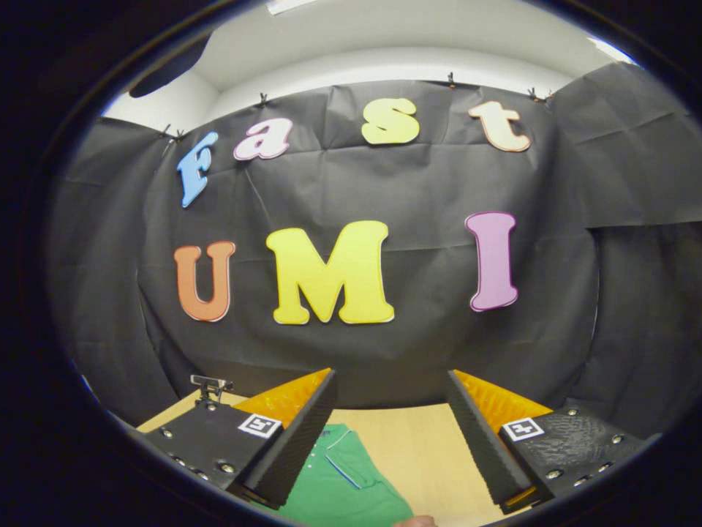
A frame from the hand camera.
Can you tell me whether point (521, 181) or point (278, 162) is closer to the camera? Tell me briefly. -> Point (521, 181), I think.
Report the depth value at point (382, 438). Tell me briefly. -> Depth: 17.9 inches.
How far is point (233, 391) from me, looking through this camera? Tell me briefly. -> Estimated at 26.7 inches.
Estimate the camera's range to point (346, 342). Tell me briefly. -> Depth: 24.6 inches.
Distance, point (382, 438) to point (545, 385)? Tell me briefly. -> The distance is about 24.5 inches.
